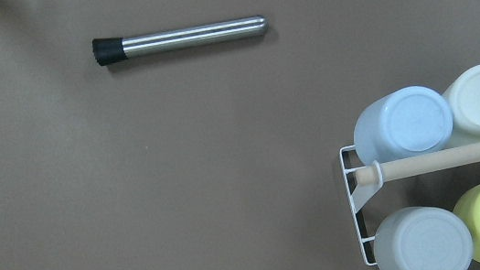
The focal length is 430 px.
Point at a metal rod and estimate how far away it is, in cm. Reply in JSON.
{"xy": [177, 37], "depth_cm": 50.6}
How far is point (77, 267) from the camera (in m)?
0.474
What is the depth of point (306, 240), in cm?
46.9
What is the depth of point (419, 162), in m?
0.306
